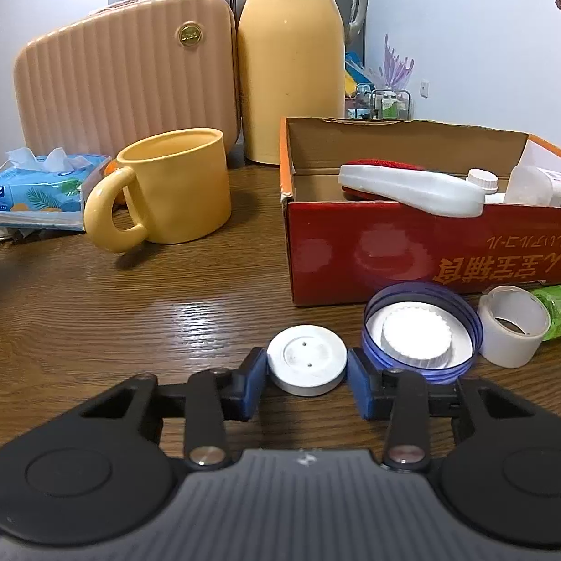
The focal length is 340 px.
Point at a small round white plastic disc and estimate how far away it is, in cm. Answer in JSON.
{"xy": [306, 366], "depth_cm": 15.5}
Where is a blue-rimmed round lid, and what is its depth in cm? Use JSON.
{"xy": [422, 333], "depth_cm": 16.3}
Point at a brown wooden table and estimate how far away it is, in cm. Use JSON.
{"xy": [127, 315], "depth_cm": 20.2}
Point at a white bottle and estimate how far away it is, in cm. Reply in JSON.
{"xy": [547, 187], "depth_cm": 22.6}
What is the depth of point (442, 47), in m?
1.325
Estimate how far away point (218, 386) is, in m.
0.101
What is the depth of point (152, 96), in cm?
33.1
